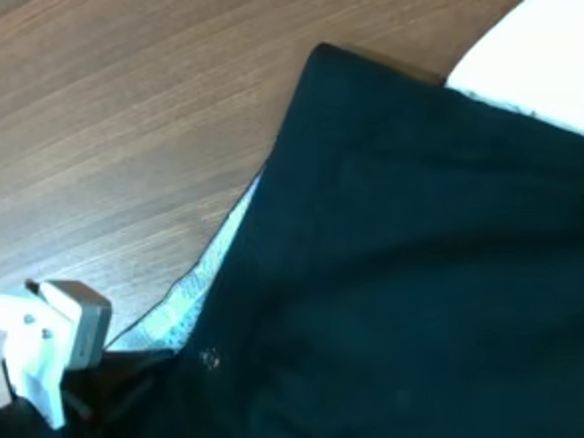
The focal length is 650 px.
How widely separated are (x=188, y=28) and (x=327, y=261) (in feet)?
0.694

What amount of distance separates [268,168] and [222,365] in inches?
5.48

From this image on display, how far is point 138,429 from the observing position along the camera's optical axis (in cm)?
44.4

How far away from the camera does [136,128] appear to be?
496mm

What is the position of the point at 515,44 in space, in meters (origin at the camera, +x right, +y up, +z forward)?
(0.131, 0.103, 0.392)

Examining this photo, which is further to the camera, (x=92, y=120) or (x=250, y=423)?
(x=92, y=120)

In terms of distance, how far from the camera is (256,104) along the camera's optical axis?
46.3cm

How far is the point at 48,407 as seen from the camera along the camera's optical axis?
1.133 feet

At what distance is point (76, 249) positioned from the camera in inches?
19.67

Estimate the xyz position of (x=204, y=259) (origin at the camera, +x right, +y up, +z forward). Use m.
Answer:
(-0.063, -0.029, 0.457)

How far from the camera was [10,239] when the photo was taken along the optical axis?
0.524m

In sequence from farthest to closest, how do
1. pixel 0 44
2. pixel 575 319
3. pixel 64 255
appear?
pixel 0 44 → pixel 64 255 → pixel 575 319

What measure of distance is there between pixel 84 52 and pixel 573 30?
0.362 m

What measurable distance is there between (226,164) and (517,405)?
0.806 feet

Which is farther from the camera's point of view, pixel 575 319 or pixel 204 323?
pixel 204 323

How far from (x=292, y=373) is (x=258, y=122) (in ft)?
0.575

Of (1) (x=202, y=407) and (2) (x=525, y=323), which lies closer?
(2) (x=525, y=323)

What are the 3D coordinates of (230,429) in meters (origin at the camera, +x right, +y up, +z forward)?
(-0.042, -0.142, 0.430)

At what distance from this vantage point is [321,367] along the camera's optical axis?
0.416 meters

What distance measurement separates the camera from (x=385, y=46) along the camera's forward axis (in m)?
0.436

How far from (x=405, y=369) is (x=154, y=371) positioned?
161 millimetres

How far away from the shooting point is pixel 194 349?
1.471ft

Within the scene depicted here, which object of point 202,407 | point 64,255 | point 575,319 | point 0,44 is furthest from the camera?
point 0,44
